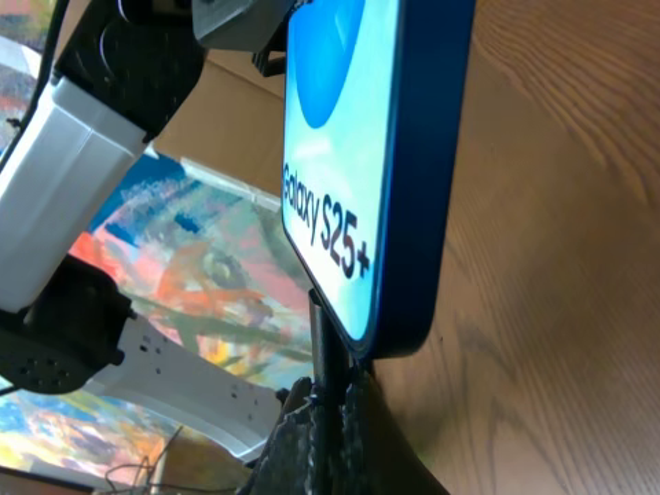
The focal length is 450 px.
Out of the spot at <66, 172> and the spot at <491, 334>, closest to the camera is the spot at <66, 172>.
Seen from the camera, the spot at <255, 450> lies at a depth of 46 centimeters.
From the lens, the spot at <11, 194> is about 25 centimeters away.
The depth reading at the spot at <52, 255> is 29 centimeters.
